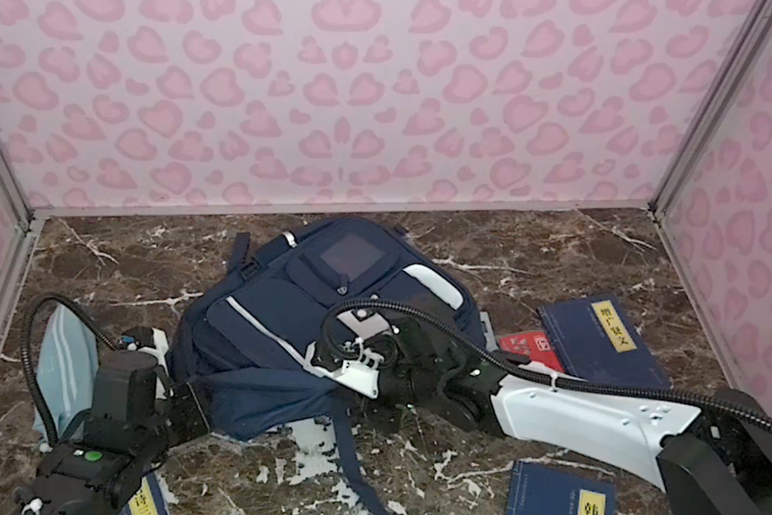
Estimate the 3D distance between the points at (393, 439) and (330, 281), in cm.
26.8
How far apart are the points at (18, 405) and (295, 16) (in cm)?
70.2
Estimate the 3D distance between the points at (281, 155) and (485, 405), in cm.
66.2
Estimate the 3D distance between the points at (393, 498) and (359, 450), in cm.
7.7
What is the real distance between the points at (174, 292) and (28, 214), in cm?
36.4
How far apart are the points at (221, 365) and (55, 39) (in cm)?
55.1
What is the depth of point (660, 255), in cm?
115.9
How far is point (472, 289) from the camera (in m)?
1.110
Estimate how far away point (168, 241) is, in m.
1.184
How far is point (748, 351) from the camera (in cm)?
104.8
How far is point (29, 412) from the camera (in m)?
0.961
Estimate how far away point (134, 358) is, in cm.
69.3
